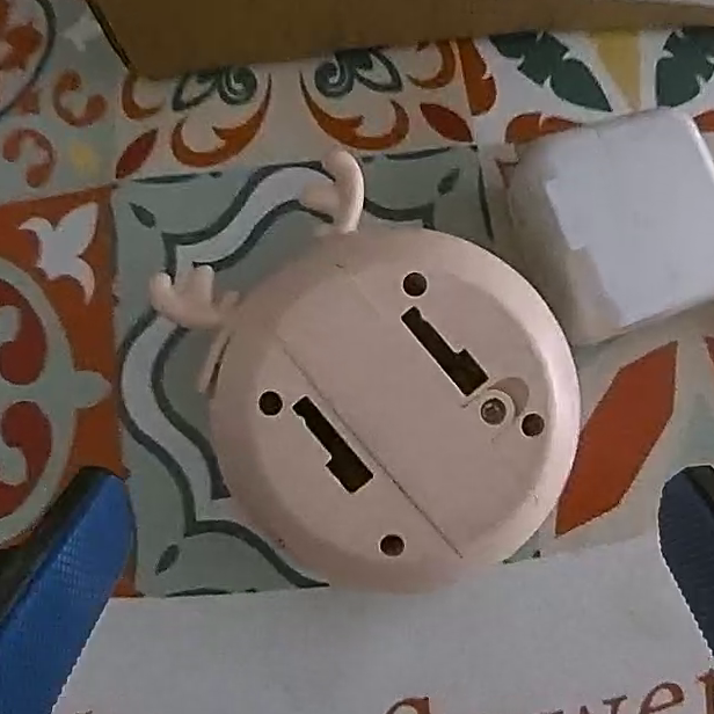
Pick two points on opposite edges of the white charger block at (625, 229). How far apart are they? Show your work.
True span ≈ 4.3 cm
Edges: (588, 128), (658, 317)
Span in the image = √((658 − 588)² + (317 − 128)²) = 202 px
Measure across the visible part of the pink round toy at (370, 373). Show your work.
True span ≈ 6.8 cm
Edges: (292, 262), (501, 560)
Span in the image = √((501 − 292)² + (560 − 262)²) = 364 px
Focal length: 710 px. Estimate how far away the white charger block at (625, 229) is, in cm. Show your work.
Distance = focal length × true span / span in the image = 710 × 4.3 / 202 = 15.1 cm
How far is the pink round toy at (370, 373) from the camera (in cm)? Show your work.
Distance = focal length × true span / span in the image = 710 × 6.8 / 364 = 13.3 cm
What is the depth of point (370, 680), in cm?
14.3
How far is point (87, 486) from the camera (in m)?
0.102
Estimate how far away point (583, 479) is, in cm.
15.7
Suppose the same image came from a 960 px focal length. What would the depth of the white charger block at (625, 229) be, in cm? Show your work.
Distance = focal length × true span / span in the image = 960 × 4.3 / 202 = 20.4 cm
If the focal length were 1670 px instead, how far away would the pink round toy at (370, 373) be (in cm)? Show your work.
Distance = focal length × true span / span in the image = 1670 × 6.8 / 364 = 31.2 cm
